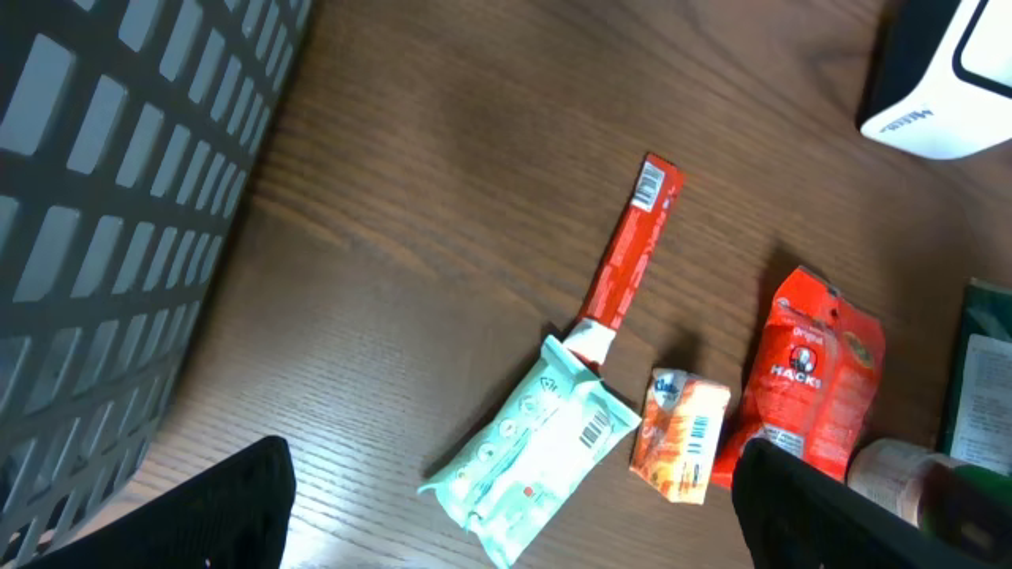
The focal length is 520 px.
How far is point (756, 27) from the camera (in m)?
0.372
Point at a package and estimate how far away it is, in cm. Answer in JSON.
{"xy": [816, 369], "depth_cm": 33.2}
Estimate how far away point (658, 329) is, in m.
0.360
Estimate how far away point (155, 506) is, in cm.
6.8
